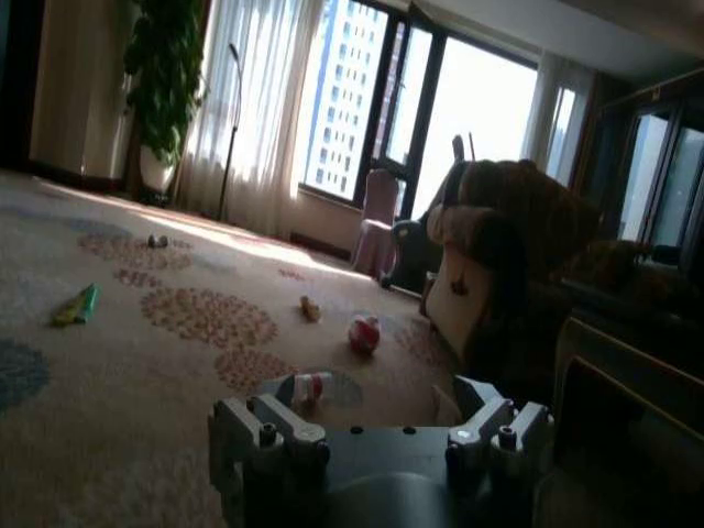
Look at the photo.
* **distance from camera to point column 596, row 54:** 3648 mm
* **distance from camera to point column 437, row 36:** 4211 mm
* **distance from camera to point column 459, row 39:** 4256 mm
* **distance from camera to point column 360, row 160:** 4329 mm
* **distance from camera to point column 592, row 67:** 3961 mm
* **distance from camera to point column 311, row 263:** 3316 mm
